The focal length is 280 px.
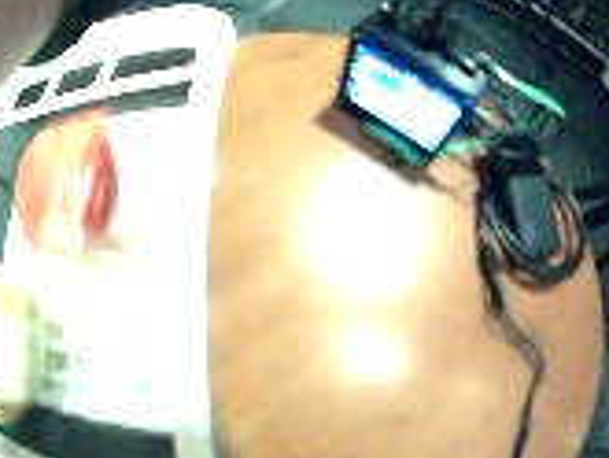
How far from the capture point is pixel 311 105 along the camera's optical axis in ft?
1.039

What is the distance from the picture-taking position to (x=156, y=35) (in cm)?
20.3

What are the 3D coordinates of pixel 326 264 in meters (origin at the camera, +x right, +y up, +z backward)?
(0.021, -0.032, -0.257)

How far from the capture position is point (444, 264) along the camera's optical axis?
26.1cm

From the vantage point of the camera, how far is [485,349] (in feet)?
0.766

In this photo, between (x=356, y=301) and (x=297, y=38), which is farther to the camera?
(x=297, y=38)

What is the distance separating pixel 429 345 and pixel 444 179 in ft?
0.570

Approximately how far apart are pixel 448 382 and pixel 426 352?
0.039m

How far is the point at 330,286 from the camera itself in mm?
251

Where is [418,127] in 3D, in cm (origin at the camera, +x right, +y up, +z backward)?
(11.7, 10.0, -26.1)

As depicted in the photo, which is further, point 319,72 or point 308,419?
point 319,72

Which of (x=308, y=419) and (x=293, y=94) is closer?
(x=308, y=419)

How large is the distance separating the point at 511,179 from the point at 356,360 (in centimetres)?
24.1

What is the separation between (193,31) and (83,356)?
0.288m

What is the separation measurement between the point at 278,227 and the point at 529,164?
11.24 inches

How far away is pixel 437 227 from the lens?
10.73 inches

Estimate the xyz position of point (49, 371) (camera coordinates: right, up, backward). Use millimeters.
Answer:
(-196, -119, -150)

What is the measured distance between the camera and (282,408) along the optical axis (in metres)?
0.214

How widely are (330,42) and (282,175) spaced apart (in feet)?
0.787

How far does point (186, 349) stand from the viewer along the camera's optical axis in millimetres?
130

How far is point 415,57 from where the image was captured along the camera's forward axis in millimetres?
206
